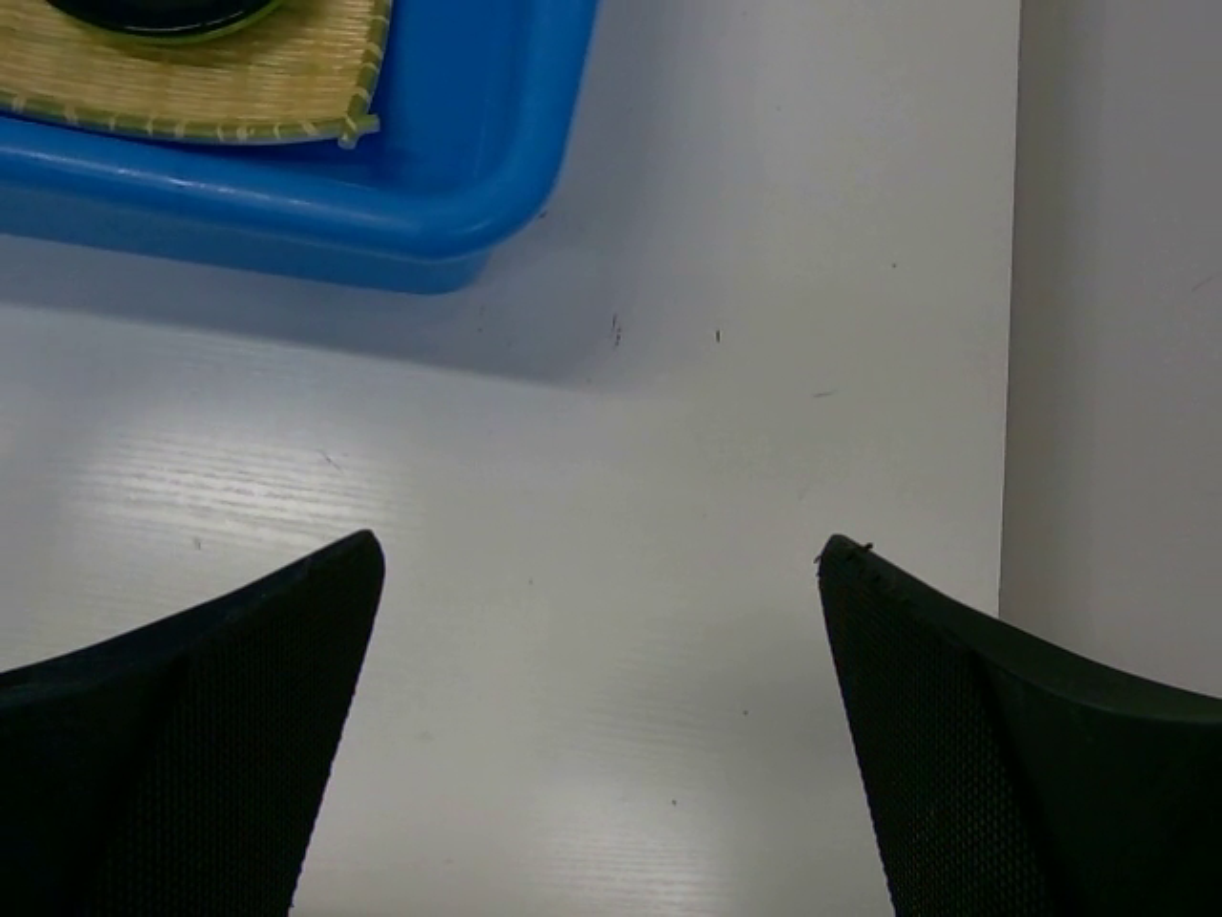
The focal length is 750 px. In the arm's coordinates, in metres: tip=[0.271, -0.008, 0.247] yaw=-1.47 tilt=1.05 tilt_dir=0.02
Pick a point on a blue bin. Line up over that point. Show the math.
Blue bin: pixel (405, 211)
Going straight down, the gripper lands at: (551, 570)
Gap right in the image ≈ -0.056 m
Gap up in the image ≈ 0.112 m
Image right, in the arm's axes = (cos(yaw), sin(yaw)) = (cos(-1.47), sin(-1.47)) = (0.101, -0.995)
Image up, in the arm's axes = (-sin(yaw), cos(yaw)) = (0.995, 0.101)
Move = gap right · image right + gap up · image up = -0.056 · (0.101, -0.995) + 0.112 · (0.995, 0.101) = (0.106, 0.067) m
New position = tip + move = (0.271, -0.008) + (0.106, 0.067) = (0.377, 0.059) m
Length of the move = √(0.106² + 0.067²) = 0.125 m
Lined up before the move (within 0.02 m)? 0.125 ≥ 0.02, so no
